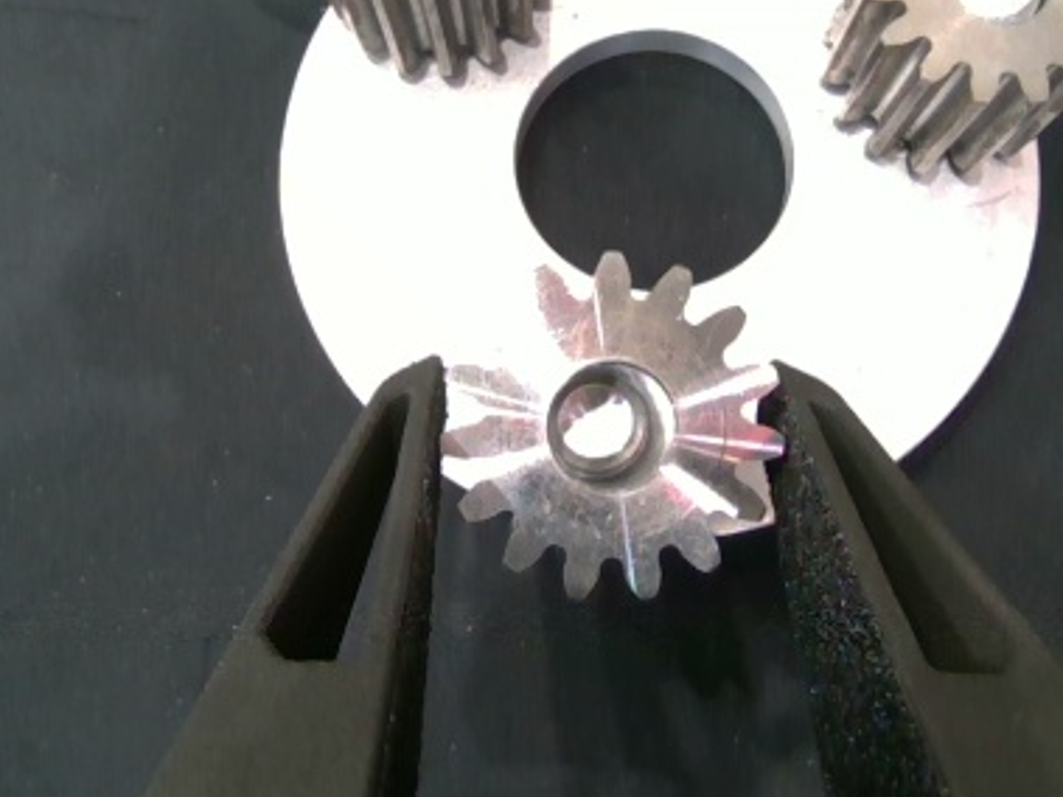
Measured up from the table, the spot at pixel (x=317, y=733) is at ninety-six millimetres.
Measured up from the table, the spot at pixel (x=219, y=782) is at ninety-eight millimetres.
